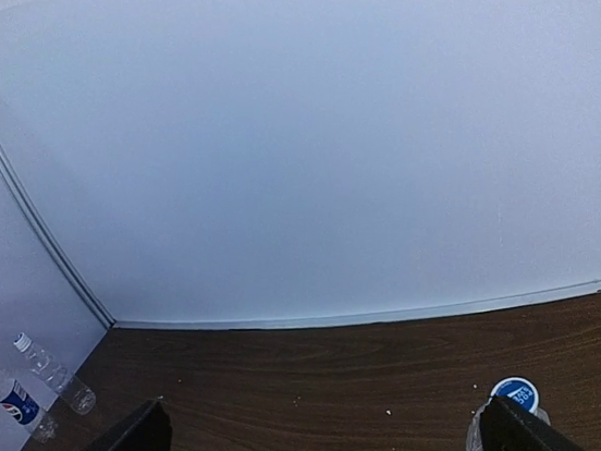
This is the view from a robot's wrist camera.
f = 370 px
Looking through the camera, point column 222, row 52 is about forty-four centimetres away.
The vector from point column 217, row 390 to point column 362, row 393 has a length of twenty-five centimetres.
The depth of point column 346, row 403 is forty-five centimetres.
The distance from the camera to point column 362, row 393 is forty-six centimetres.
